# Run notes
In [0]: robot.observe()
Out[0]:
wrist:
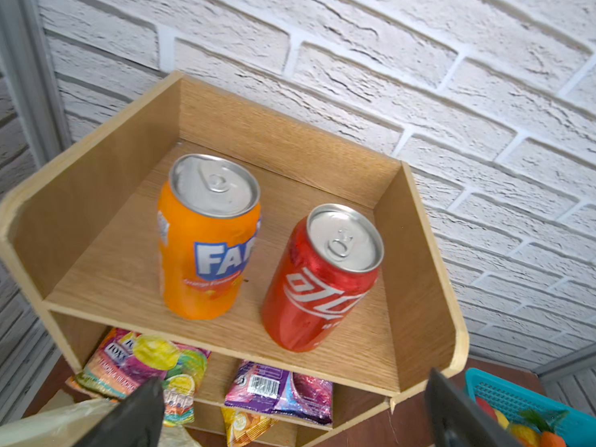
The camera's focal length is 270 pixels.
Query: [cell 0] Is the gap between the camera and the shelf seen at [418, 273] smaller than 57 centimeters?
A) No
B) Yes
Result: B
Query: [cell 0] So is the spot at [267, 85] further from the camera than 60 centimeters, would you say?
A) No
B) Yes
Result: A
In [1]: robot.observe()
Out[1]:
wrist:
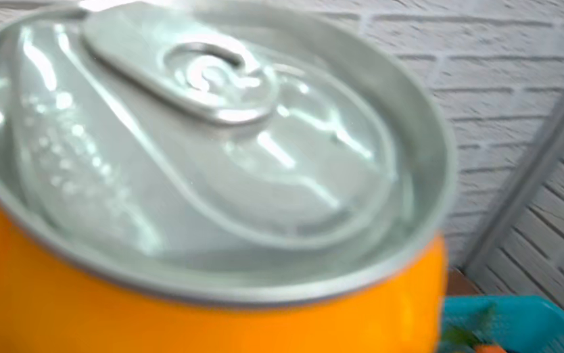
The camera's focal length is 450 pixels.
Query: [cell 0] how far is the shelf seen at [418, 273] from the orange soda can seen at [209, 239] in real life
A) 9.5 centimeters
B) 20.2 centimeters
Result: B
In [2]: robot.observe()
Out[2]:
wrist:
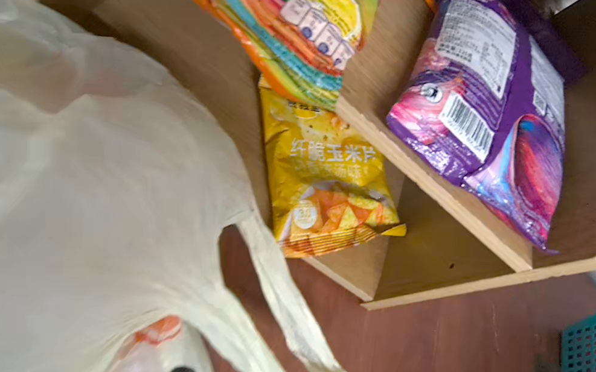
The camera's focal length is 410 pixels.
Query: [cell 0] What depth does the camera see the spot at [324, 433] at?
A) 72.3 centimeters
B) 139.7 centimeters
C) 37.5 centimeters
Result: C
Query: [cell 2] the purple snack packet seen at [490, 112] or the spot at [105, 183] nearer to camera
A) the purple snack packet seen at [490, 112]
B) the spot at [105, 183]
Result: B
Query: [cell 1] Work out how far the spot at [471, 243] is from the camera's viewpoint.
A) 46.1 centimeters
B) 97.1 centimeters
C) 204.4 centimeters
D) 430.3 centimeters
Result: B
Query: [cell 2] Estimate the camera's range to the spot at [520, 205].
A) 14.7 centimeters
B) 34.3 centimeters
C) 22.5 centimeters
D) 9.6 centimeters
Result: C
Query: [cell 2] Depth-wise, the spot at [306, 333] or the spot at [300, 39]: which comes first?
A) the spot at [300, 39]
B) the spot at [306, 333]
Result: A
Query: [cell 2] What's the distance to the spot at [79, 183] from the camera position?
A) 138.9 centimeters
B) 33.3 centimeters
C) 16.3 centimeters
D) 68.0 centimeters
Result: C
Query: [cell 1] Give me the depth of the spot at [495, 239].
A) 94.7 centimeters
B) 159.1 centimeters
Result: A
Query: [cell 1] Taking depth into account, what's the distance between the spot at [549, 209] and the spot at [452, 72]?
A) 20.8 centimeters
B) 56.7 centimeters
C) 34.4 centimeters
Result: C
